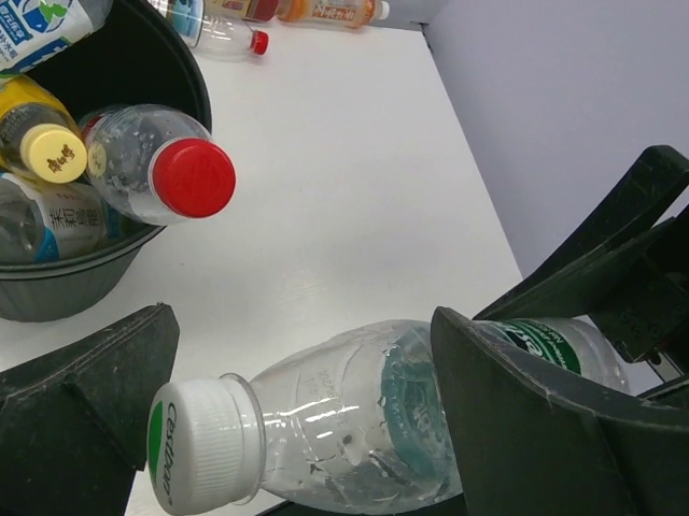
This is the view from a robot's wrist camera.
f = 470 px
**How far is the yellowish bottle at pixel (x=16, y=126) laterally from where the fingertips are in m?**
0.162 metres to the left

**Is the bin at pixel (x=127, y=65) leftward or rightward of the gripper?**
Left

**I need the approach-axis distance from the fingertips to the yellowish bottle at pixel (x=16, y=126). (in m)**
0.136 metres

